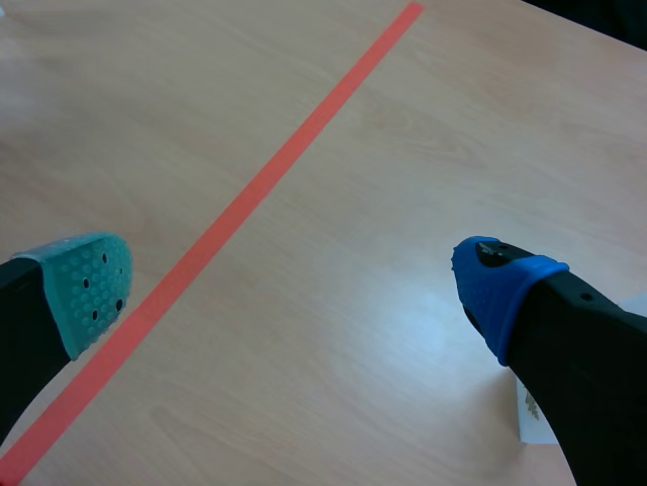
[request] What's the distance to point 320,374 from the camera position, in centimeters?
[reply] 28.9 cm
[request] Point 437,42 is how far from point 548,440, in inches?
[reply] 16.7 in
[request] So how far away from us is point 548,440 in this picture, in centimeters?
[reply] 27.4 cm
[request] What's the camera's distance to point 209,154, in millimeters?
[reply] 364 mm
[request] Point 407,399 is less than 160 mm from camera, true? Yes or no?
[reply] no
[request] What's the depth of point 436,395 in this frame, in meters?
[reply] 0.292 m
